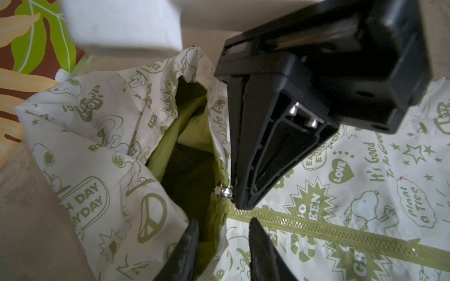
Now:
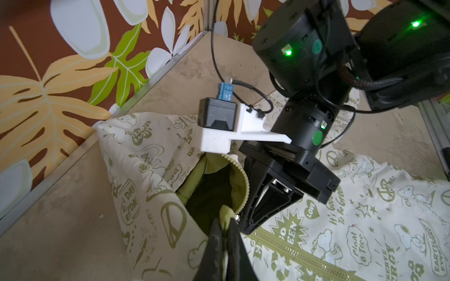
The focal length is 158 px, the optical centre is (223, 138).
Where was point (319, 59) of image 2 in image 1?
out of view
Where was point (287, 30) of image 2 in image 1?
out of view
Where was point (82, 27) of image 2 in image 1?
out of view
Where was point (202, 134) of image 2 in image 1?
moved
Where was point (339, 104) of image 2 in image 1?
moved
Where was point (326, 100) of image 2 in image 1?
moved
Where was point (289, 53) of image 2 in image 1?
out of view
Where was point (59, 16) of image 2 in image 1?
out of view
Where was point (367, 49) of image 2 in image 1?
moved
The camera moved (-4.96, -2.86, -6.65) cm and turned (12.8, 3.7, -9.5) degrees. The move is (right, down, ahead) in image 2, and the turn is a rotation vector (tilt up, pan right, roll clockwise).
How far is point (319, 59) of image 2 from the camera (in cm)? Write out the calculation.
Match in image 1: out of view, so can't triangulate
Estimated depth ~ 13.5 cm
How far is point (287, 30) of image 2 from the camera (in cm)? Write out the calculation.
Match in image 1: out of view, so can't triangulate
Estimated depth ~ 12.5 cm
